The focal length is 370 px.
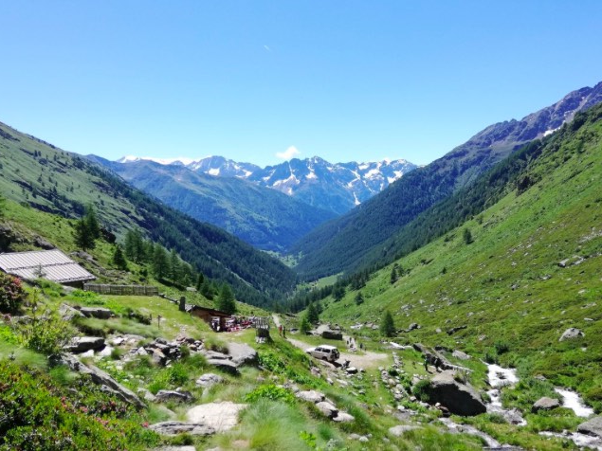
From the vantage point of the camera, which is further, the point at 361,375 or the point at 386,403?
the point at 361,375

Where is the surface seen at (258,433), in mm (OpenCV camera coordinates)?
(-1021, 5054, 9064)

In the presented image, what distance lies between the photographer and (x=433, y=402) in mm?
27627

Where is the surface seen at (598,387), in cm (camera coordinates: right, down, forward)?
(2387, 1296, 2863)

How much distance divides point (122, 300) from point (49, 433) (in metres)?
35.2

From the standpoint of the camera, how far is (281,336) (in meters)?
38.8

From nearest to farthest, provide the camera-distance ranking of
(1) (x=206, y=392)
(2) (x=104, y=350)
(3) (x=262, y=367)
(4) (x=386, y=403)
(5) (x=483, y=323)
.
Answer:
1. (1) (x=206, y=392)
2. (2) (x=104, y=350)
3. (3) (x=262, y=367)
4. (4) (x=386, y=403)
5. (5) (x=483, y=323)

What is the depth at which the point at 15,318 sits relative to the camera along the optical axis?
49.4 ft

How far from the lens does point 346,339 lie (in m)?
48.9

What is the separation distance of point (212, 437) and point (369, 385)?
2369 centimetres

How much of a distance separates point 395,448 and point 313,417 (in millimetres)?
3206

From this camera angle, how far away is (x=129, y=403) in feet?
34.9

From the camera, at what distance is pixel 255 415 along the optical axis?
10.3 metres

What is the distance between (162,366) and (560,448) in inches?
812

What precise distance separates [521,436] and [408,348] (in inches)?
1030

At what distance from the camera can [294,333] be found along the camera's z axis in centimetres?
4821

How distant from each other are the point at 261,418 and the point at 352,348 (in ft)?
116

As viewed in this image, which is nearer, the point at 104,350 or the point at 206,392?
the point at 206,392

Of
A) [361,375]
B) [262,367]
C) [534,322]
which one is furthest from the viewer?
[534,322]

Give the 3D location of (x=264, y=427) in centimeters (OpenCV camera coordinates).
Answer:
(-91, 507, 933)

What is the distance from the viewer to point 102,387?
35.0 ft

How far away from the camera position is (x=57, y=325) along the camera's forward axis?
1305 centimetres

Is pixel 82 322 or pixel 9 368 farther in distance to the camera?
pixel 82 322
